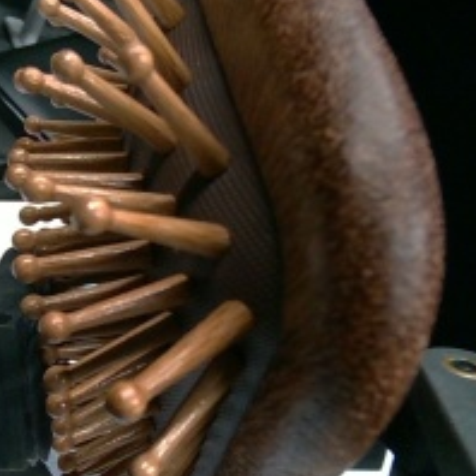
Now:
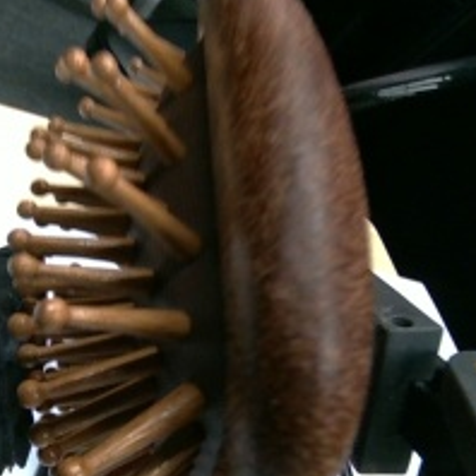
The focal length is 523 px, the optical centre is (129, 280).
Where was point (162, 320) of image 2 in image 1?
moved
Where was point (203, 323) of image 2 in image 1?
on the gripper
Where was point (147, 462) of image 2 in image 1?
on the gripper
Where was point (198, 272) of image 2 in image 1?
on the gripper
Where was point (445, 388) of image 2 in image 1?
on the gripper
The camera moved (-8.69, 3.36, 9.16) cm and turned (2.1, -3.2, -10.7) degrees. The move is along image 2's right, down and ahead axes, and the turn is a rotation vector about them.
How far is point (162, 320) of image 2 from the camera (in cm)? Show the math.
Same point in image 1: it moved, so can't triangulate
Depth by eye ≈ 6.9 cm
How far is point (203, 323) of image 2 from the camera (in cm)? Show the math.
Same point in image 1: it moves with the camera, so can't triangulate
Depth by eye ≈ 6.7 cm
